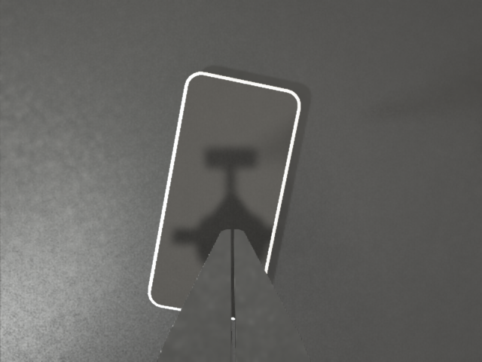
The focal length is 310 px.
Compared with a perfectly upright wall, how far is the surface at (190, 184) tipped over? 90°.
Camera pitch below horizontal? 86°.
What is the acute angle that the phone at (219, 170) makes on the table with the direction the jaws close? 79°.
